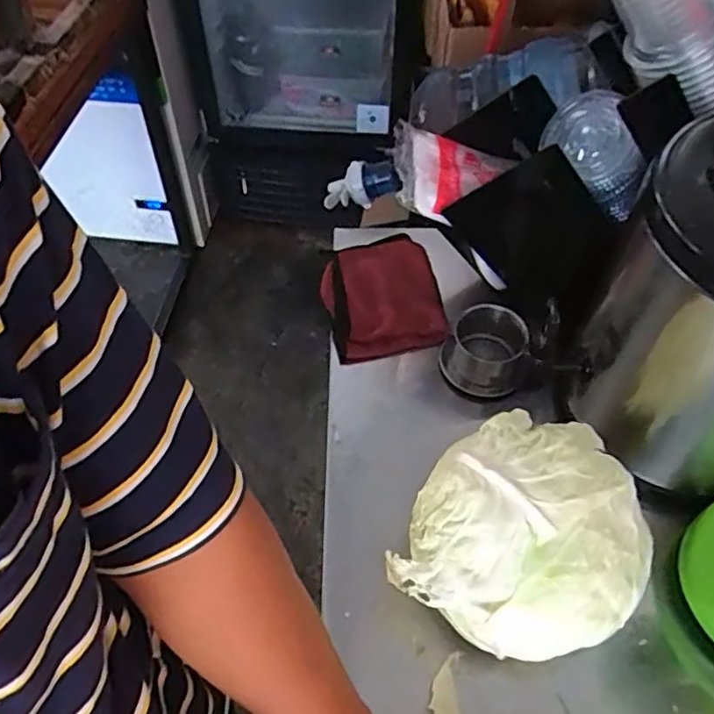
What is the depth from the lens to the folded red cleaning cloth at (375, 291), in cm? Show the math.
Opposite edges: (366, 244), (396, 355)
True size across the line of sight: about 13.2 cm
Apparent size = sqrt((396 - 366)^2 + (355 - 244)^2) = 115 px
Focal length: about 630 px
Distance from the camera = focal length * true size / apparent size = 630 * 13.2 / 115 = 72.3 cm
